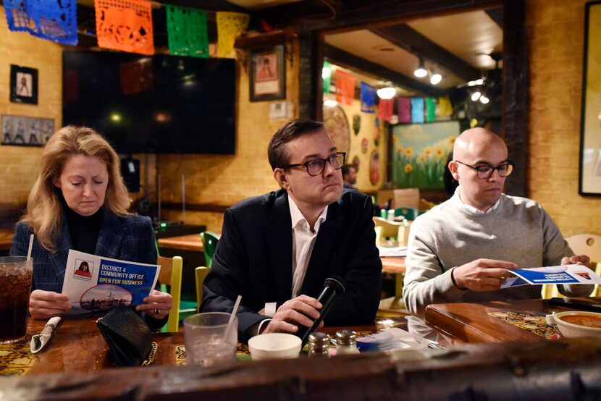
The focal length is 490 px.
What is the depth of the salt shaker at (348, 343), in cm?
114.6
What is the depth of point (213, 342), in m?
0.972
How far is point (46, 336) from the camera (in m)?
1.255
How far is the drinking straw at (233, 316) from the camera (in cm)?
99.1
